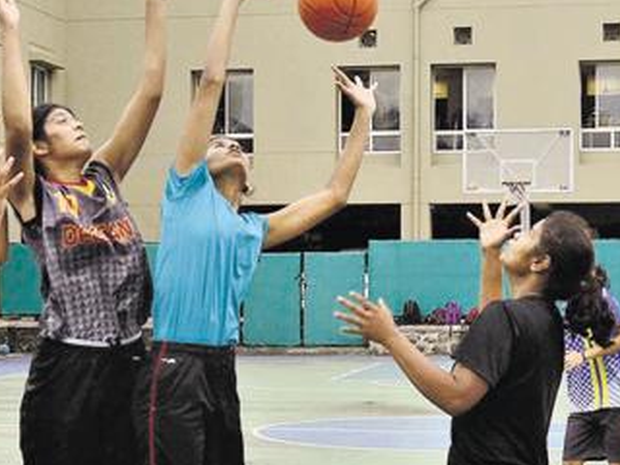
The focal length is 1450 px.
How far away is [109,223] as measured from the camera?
5.47 meters

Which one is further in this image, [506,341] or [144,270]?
[144,270]

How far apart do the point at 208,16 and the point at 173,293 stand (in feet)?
95.5

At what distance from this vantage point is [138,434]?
17.4 ft

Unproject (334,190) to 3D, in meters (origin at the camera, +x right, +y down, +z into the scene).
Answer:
(0.10, -0.17, 6.09)

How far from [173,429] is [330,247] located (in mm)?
30458

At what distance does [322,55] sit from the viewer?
33.9 m

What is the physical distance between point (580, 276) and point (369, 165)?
2912 centimetres

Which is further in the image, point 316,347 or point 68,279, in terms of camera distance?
point 316,347

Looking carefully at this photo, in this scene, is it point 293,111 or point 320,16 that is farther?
point 293,111

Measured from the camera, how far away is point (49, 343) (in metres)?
5.31

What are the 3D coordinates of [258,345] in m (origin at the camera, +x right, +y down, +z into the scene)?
(-1.09, 2.41, 30.90)

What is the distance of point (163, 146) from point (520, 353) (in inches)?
1192

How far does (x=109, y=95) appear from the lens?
113ft

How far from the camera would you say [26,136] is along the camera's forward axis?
5.28 metres

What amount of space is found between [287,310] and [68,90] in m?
8.28

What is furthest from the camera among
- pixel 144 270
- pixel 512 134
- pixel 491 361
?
pixel 512 134

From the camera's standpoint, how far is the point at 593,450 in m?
9.19

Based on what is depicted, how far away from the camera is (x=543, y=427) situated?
4.81 m

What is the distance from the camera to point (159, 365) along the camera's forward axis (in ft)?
17.4

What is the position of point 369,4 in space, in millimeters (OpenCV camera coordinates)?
(300, -1160, 7459)

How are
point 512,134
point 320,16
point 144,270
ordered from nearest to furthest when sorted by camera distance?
point 144,270 → point 320,16 → point 512,134

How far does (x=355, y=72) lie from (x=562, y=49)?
4752 mm
